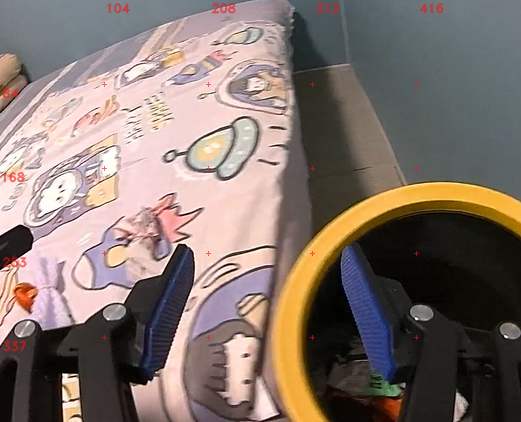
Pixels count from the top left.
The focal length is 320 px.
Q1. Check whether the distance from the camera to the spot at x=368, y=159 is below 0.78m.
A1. No

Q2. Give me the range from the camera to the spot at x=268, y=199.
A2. 0.423m

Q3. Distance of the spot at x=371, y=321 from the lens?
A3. 0.091m

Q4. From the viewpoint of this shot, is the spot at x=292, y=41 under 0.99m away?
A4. No

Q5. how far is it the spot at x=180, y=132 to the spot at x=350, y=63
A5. 1.360m

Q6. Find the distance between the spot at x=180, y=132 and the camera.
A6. 0.585m

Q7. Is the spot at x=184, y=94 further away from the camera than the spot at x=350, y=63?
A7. No

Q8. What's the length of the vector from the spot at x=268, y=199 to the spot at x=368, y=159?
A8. 0.789m

